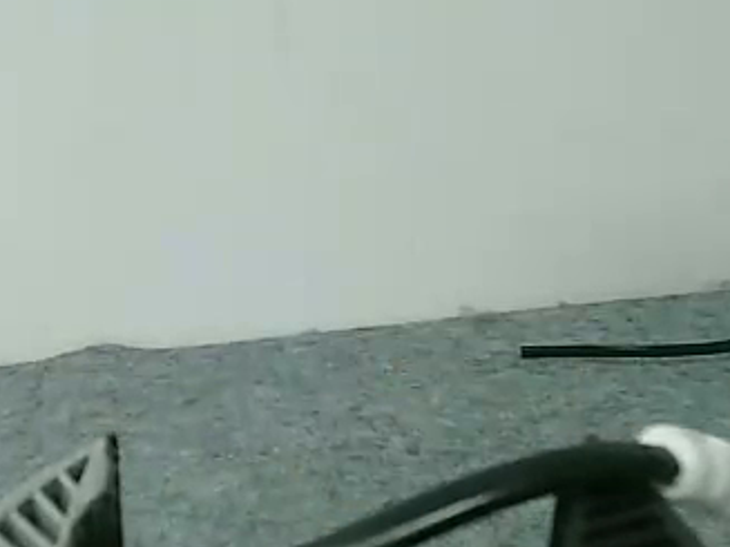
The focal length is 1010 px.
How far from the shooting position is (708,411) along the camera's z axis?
448mm

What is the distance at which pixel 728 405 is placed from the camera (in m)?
0.45

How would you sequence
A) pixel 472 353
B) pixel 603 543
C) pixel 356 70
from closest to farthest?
pixel 603 543, pixel 356 70, pixel 472 353

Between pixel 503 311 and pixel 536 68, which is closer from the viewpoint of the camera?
pixel 536 68

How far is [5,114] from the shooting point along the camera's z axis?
442 millimetres

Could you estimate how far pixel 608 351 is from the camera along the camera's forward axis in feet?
1.62

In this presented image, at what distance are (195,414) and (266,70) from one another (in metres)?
0.16

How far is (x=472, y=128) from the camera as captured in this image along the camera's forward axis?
0.47 m

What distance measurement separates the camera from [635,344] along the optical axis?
1.641 ft

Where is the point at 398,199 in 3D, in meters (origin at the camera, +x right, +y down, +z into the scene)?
(0.016, -0.035, 0.484)

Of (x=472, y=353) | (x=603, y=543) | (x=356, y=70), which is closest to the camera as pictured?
(x=603, y=543)

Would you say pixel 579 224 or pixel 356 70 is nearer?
pixel 356 70

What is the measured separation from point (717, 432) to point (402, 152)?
17.8 cm

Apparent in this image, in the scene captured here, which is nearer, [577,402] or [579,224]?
[577,402]

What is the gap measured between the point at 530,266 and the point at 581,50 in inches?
4.15

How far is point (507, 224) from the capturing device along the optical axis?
0.50m

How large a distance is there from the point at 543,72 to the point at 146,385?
0.761 feet

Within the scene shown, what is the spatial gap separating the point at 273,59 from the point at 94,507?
0.36 meters

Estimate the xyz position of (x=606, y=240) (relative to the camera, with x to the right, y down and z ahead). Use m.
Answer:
(0.114, -0.016, 0.506)

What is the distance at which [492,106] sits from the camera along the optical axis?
47.1cm

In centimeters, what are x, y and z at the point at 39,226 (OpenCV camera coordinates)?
(-15.5, -2.3, 46.7)

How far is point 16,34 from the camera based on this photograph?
0.43 m

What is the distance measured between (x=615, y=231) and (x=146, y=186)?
22.5 centimetres
